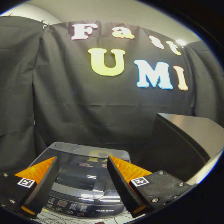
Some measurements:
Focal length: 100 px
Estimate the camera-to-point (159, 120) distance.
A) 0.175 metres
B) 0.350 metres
B
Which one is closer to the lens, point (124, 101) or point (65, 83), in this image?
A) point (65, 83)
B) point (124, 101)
A
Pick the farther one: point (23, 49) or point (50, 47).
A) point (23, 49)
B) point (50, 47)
B
